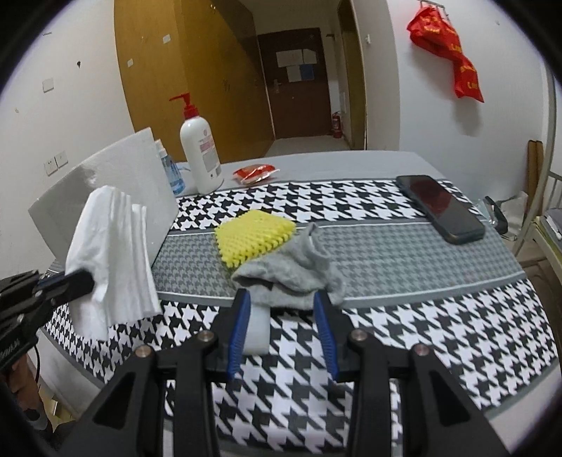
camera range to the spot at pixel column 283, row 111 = 328.0 centimeters
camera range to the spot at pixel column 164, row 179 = 30.6 centimeters
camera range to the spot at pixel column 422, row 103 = 84.8 centimeters
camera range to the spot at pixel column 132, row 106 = 111.6 centimeters
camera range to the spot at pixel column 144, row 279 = 15.2 centimeters
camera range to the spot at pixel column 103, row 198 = 11.9 centimeters
